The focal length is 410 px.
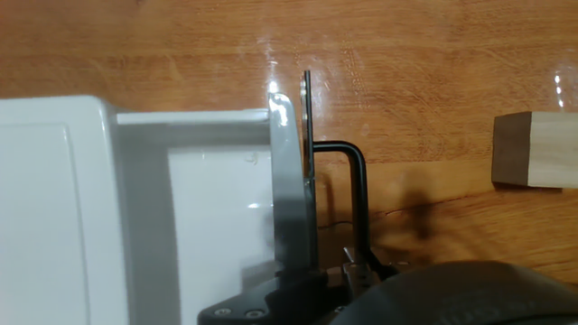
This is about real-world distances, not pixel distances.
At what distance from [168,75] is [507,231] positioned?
334 millimetres

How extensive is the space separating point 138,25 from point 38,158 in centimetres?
23.2

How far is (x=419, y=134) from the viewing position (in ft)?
1.203

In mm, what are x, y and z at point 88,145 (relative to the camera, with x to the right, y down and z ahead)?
(-82, -7, 164)

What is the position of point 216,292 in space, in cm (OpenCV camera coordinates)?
(-5.0, 8.1, 25.9)

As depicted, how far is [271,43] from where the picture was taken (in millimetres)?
361

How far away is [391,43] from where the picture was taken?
36.4 cm

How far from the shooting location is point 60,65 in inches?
14.09

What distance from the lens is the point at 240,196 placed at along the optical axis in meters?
0.259

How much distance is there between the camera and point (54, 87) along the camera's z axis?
1.175 ft

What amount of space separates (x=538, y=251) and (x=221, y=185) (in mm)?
300

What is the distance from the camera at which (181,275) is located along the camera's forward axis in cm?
25.8

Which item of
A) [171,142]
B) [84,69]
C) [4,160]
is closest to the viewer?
[4,160]

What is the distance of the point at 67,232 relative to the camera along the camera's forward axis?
0.538ft

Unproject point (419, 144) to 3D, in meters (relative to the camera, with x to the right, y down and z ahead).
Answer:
(0.112, -0.017, 0.367)

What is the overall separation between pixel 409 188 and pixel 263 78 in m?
0.163

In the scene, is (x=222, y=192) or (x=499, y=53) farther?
(x=499, y=53)

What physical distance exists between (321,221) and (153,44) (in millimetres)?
215

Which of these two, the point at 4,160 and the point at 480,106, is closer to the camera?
the point at 4,160

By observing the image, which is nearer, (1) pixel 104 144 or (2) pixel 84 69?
(1) pixel 104 144

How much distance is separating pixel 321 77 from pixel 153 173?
0.181m

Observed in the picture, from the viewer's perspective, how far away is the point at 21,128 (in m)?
0.161

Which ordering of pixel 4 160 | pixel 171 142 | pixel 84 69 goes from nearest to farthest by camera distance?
pixel 4 160 → pixel 171 142 → pixel 84 69
